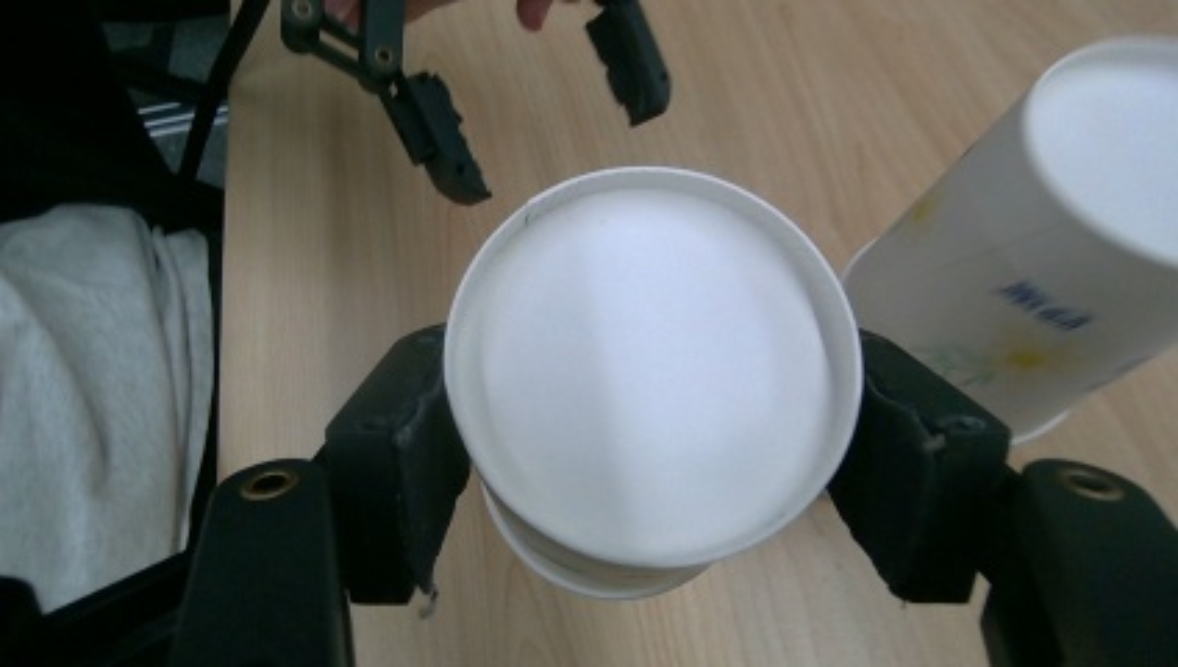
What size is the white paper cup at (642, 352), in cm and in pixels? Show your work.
Real size ~ 5.5 cm
Edges: (559, 186), (740, 549)
Size in the image = sqrt((740 - 559)**2 + (549 - 186)**2) = 406 px
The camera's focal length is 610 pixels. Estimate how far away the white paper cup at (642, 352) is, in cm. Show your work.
Depth = focal length * real size / size in the image = 610 * 5.5 / 406 = 8.3 cm
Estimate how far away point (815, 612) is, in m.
0.240
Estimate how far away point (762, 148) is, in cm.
33.3
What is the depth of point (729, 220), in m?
0.091
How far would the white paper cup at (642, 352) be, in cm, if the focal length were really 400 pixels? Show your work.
Depth = focal length * real size / size in the image = 400 * 5.5 / 406 = 5.4 cm
